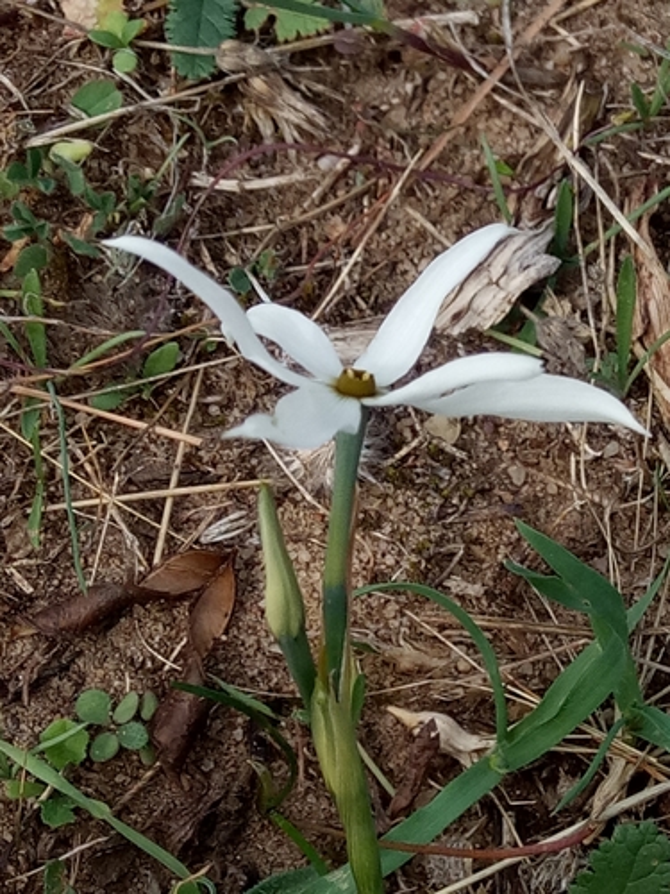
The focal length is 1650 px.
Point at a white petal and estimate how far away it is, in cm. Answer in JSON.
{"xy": [538, 403], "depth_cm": 10.1}
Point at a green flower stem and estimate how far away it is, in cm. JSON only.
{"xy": [342, 555], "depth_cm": 10.8}
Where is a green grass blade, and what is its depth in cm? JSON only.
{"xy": [67, 489], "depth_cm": 13.9}
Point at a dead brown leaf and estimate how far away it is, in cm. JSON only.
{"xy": [199, 646], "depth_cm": 13.8}
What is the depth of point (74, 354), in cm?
14.8
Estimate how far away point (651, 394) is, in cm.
14.8
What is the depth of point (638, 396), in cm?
14.9
